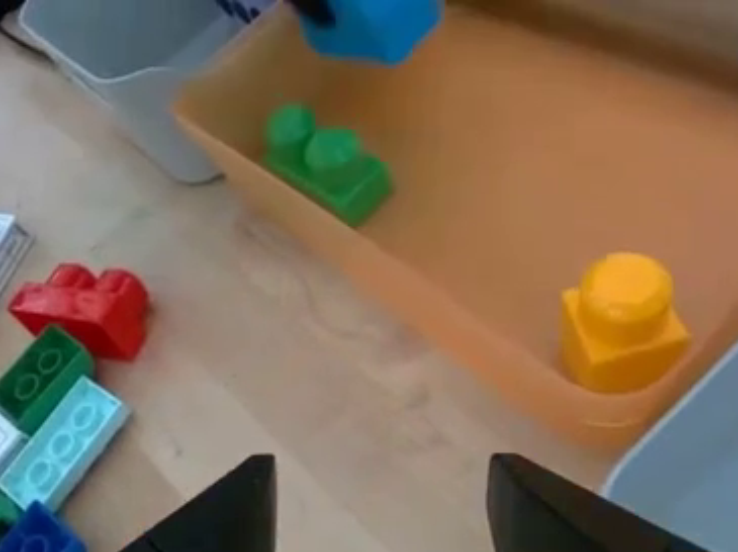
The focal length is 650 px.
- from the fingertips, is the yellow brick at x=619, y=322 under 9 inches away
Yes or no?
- Yes.
